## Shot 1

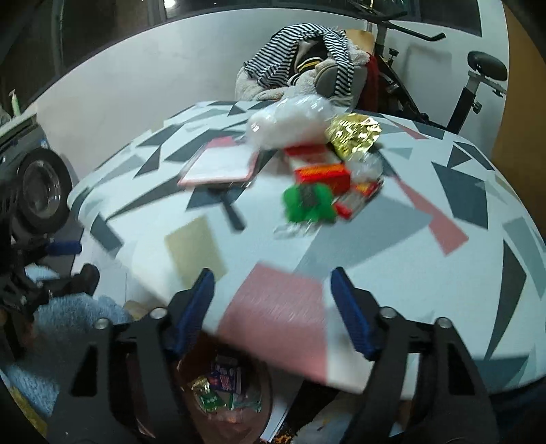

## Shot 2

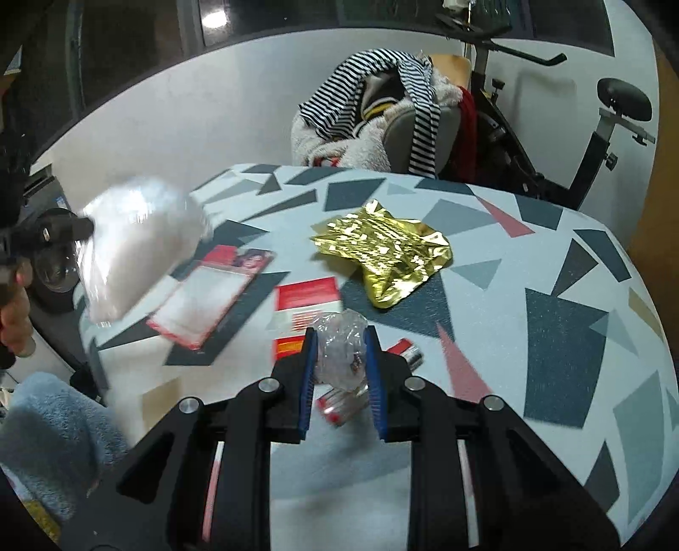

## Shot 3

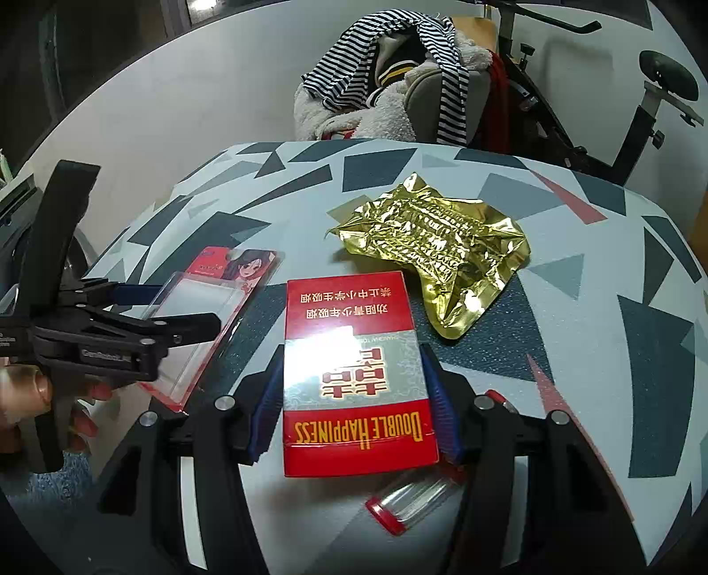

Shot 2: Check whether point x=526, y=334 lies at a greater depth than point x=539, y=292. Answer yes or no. No.
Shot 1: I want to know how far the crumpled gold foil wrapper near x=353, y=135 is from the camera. Around 28.9cm.
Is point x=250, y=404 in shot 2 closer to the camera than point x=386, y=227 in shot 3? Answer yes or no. Yes.
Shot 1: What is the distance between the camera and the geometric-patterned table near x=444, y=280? Around 12.8cm.
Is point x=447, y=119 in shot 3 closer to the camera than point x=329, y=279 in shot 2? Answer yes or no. No.
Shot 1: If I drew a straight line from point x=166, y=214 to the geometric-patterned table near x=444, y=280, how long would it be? Around 29.3cm.
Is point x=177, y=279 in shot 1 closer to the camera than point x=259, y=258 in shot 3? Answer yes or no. Yes.
